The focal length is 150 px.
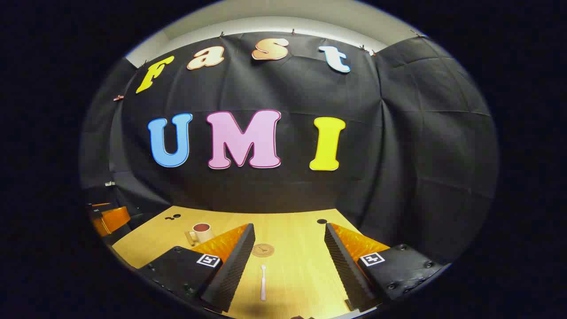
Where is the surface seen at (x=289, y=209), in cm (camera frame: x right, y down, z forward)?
(2.7, 29.9, 77.8)

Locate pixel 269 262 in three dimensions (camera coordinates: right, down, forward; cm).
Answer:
(-5.2, 37.9, 37.0)

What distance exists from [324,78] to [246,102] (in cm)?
43.8

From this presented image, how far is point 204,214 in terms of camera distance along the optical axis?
0.716 metres

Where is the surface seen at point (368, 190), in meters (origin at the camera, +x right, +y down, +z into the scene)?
(0.514, 0.188, 0.743)

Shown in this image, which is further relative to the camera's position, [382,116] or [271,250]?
[382,116]

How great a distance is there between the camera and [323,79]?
0.617 m

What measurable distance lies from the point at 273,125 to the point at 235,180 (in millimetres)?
360

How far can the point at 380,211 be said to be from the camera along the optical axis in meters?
0.645

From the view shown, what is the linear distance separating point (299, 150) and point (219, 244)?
0.629 m

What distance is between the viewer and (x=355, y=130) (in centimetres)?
69.6

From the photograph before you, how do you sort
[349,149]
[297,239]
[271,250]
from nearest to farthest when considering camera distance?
[271,250], [297,239], [349,149]

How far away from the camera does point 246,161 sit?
0.673 m

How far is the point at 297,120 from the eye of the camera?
2.142 feet

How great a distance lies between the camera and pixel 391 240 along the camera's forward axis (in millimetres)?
540

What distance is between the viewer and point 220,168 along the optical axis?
666 mm

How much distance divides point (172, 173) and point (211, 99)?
0.520 meters

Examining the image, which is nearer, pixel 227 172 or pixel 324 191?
pixel 227 172

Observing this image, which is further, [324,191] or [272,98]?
[324,191]

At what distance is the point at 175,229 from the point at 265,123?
0.786 metres

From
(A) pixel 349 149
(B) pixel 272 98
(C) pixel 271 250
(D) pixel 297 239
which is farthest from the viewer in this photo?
(A) pixel 349 149

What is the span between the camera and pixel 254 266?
1.115 feet

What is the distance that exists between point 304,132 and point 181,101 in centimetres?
69.0
